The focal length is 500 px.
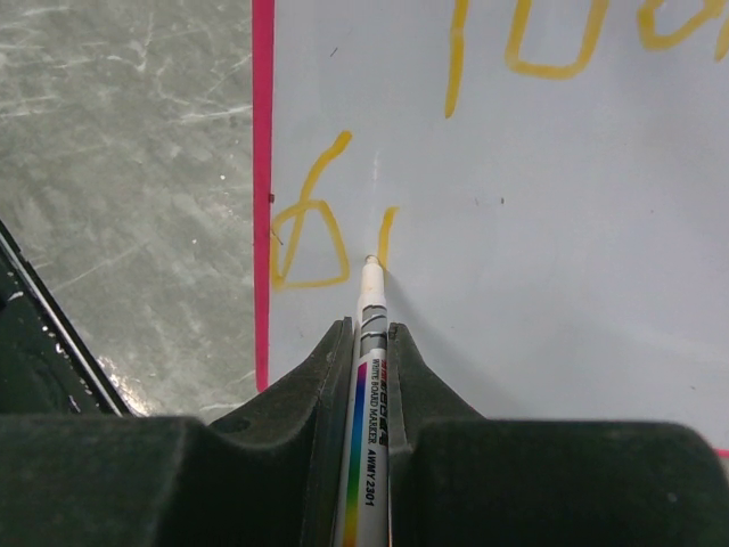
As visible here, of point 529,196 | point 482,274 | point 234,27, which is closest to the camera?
point 529,196

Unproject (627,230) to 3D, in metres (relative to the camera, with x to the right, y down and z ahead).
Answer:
(0.096, -0.016, 0.175)

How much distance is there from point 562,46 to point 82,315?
0.907ft

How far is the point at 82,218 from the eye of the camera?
0.981 feet

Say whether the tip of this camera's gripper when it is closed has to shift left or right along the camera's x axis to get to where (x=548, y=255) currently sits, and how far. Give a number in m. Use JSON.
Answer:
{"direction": "right", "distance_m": 0.068}

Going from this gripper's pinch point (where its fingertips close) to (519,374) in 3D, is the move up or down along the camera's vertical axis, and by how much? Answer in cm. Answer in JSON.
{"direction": "down", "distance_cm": 3.0}

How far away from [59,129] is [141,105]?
0.050 metres

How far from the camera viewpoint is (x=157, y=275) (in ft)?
0.968

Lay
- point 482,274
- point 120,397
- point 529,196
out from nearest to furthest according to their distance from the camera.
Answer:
point 529,196
point 482,274
point 120,397

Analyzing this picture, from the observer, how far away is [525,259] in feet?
0.611

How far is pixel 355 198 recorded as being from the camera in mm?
173

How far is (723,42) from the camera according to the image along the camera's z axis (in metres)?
0.131

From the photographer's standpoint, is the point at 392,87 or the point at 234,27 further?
the point at 234,27

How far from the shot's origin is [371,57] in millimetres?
140

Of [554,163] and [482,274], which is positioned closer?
[554,163]

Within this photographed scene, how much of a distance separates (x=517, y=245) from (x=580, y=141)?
44 millimetres

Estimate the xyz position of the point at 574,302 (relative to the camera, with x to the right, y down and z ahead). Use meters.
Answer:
(0.087, 0.012, 0.200)

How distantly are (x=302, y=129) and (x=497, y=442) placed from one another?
13.9 cm

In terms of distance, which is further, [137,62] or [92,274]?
[137,62]

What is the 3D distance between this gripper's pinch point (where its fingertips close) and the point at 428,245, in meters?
0.050

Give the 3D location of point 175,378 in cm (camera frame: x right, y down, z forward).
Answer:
(-10.5, 5.9, 28.2)

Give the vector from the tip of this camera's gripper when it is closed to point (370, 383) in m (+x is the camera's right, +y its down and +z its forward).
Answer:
(-0.001, 0.009, -0.030)

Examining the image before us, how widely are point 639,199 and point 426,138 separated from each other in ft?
0.258

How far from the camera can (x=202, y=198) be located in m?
0.308

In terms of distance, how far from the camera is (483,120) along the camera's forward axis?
0.150 metres

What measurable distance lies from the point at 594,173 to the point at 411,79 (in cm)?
6.9

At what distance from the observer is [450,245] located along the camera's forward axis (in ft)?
0.603
